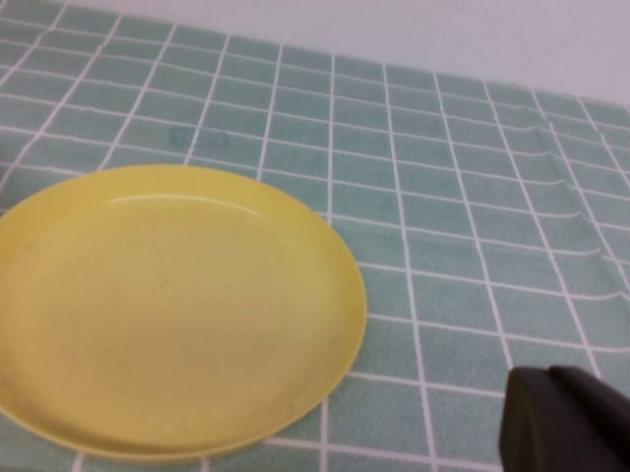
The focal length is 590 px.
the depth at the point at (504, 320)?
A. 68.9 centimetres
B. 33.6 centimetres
B
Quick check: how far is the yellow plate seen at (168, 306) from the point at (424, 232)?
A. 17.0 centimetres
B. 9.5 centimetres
A
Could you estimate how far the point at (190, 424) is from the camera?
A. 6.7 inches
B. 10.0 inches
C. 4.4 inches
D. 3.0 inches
B
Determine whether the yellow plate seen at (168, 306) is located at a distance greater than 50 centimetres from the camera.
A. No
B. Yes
A
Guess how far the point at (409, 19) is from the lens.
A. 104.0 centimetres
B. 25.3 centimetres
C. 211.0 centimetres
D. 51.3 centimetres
D
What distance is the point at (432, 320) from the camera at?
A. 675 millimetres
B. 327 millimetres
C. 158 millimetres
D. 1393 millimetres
B
